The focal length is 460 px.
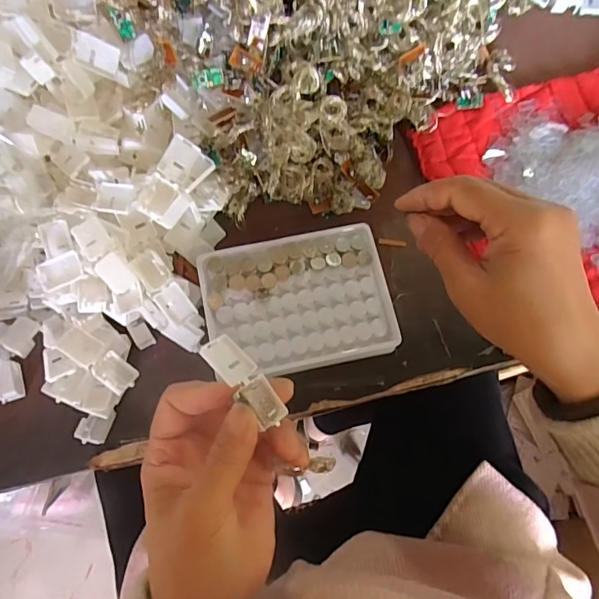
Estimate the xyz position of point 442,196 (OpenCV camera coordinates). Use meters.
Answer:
(0.081, -0.058, 0.262)

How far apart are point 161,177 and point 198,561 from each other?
0.741ft

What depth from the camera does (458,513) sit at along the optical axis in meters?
0.418

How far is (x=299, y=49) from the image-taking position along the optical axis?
0.338 m

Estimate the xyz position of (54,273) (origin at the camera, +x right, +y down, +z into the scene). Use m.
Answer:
(-0.160, -0.017, 0.303)

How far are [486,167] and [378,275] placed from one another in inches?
5.67

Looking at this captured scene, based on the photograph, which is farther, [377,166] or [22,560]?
[22,560]

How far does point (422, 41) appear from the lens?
0.352 metres

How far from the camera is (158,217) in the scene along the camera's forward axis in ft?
0.996

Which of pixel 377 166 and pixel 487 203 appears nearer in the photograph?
pixel 487 203

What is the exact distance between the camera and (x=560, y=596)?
37.6cm

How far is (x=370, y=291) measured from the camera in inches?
13.21

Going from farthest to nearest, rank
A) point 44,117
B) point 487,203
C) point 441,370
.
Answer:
point 441,370 → point 44,117 → point 487,203

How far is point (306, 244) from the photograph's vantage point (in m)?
0.343

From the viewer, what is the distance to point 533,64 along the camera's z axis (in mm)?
428

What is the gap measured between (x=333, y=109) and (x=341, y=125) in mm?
12

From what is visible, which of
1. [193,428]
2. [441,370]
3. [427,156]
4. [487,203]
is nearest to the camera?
[487,203]

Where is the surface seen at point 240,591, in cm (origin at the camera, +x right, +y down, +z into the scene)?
(-3.1, 15.2, 24.1)

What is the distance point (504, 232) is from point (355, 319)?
0.403ft

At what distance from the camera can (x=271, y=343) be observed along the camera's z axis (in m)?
0.324

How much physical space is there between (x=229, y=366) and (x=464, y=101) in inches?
12.21

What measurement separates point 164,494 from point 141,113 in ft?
0.794

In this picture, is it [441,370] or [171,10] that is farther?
[441,370]
